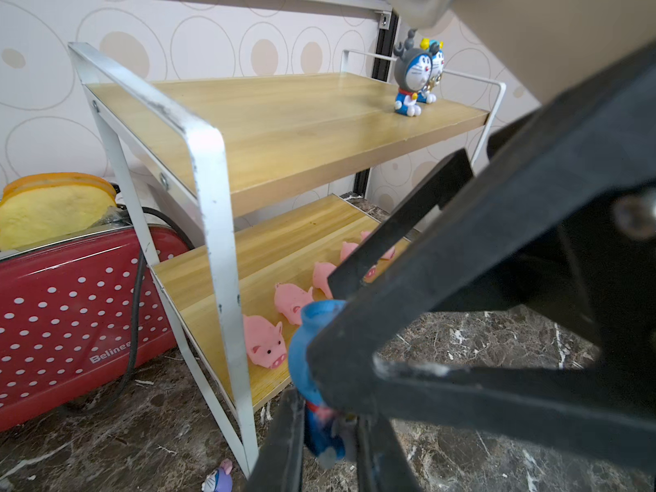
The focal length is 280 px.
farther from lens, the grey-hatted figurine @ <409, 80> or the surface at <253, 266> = the surface at <253, 266>
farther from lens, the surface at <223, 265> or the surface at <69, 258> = the surface at <69, 258>
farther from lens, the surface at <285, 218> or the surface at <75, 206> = the surface at <285, 218>
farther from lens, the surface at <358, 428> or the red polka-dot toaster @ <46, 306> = the red polka-dot toaster @ <46, 306>
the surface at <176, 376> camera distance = 38.6 centimetres
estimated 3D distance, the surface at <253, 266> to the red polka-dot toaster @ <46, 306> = 20.3 centimetres
